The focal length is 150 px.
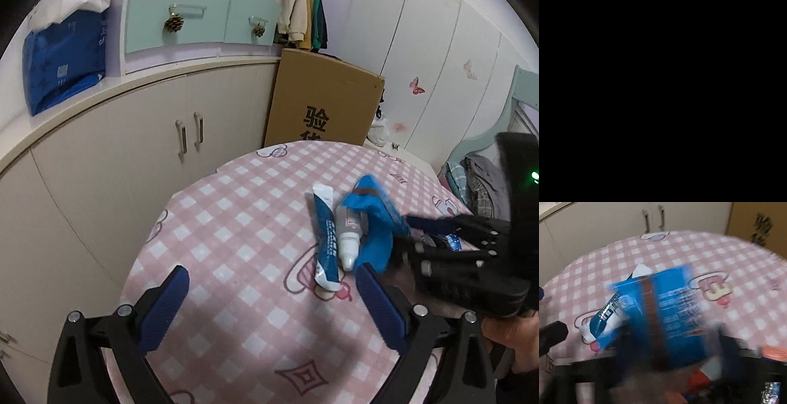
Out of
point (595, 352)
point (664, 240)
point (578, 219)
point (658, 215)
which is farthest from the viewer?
point (658, 215)

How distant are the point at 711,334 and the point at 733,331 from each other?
0.02 m

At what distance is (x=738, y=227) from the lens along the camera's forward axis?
2.262ft

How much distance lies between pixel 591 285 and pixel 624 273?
48 mm

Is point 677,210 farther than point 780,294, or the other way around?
point 677,210

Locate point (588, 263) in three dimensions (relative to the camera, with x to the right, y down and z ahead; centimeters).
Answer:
(-11.9, -5.8, 20.4)

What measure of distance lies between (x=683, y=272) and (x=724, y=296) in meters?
0.07

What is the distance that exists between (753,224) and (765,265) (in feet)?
2.07

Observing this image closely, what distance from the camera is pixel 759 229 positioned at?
0.58 m

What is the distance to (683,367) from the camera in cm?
11.6

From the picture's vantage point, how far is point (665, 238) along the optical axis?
0.22m

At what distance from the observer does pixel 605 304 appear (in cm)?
16.2

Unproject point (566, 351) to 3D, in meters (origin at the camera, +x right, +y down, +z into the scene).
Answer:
(-0.107, 0.056, 0.132)

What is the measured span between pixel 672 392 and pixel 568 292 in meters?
0.18

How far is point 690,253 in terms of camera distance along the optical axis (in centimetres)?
19.8

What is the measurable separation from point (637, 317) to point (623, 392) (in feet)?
0.24

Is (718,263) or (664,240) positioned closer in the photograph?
(718,263)

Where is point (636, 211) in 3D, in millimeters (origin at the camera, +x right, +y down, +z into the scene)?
(-105, -328, 453)

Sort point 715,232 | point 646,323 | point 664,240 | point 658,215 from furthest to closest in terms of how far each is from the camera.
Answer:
1. point 715,232
2. point 658,215
3. point 664,240
4. point 646,323

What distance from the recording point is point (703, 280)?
0.557 feet

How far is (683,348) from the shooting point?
0.362ft

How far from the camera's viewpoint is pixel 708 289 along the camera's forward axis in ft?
0.53

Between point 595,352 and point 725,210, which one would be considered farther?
point 725,210
